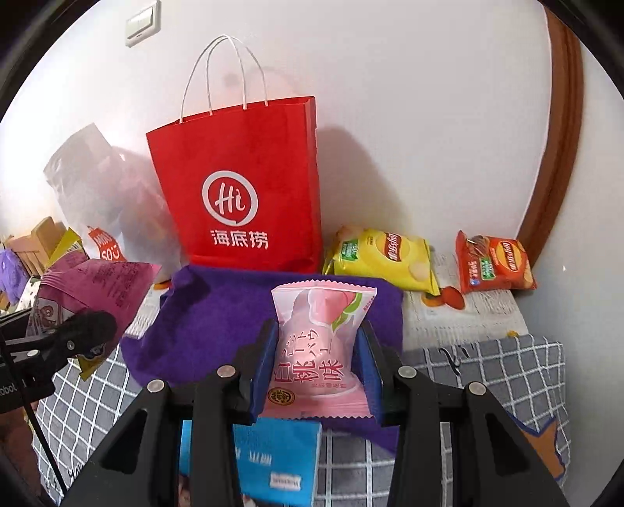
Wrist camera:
Measured point to point, the grey checked cloth near (x=487, y=374) and the blue pack near (x=277, y=456) are 283 millimetres apart.
Depth-wise, of the pale pink peach snack pack near (x=318, y=346) and the orange chips bag near (x=495, y=265), the nearer is the pale pink peach snack pack.
Along the camera's viewing axis, the yellow chips bag near (x=385, y=257) is 371 millimetres out.
Seen from the camera, the grey checked cloth near (x=487, y=374) lies at a depth of 244 millimetres.
The camera sees the blue pack near (x=277, y=456) at a depth of 155 millimetres.
In this image, the depth of the surface at (x=344, y=465) is roughly 187 millimetres.
The camera sees the surface at (x=409, y=162) at a depth of 357 millimetres.
Measured from the camera, the surface at (x=286, y=59) is 260 millimetres away.
